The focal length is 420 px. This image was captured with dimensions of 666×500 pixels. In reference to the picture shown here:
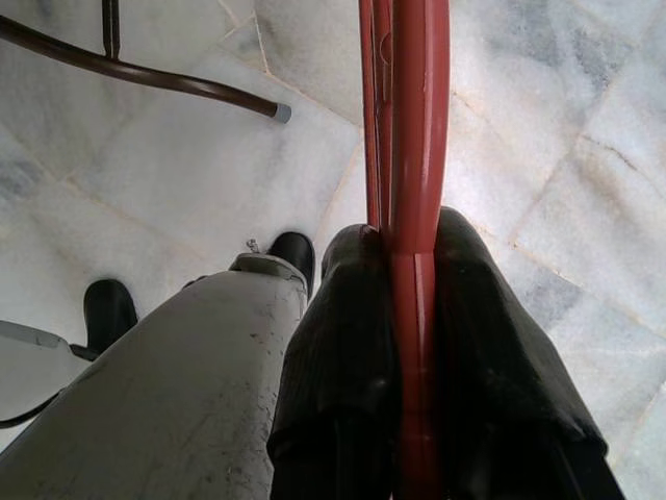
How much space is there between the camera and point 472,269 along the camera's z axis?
6.9 cm

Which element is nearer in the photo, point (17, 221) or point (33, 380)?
point (33, 380)

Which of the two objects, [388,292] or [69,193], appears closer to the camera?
[388,292]

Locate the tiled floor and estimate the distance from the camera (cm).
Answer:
(187, 177), 61.2 cm

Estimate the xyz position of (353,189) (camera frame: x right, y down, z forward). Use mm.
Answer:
(31, -78, 620)

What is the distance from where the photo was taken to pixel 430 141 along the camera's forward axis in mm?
66

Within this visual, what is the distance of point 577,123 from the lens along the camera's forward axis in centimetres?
63.4

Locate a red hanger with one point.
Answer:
[410, 125]

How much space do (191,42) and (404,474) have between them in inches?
26.17

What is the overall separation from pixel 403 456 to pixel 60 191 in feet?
2.241

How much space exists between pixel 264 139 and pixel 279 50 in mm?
129

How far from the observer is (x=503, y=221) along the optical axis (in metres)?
0.634

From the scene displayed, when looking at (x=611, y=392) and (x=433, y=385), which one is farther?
(x=611, y=392)

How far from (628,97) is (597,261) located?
25.2 cm

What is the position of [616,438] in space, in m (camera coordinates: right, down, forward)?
(0.446, 0.307, 0.660)

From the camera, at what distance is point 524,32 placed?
24.62 inches

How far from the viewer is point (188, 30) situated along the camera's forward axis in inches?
23.81

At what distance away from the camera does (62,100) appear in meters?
0.602

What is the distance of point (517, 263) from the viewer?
63.8 centimetres
